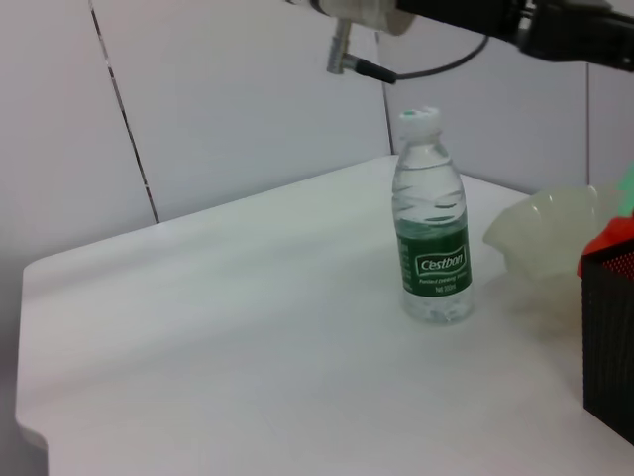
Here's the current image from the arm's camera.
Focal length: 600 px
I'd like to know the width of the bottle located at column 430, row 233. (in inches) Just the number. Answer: 2.3
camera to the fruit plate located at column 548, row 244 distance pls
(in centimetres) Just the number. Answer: 57.0
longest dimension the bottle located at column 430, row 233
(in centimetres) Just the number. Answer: 17.8
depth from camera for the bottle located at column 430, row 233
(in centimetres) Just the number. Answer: 47.6
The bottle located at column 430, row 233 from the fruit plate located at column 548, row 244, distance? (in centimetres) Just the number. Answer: 15.8
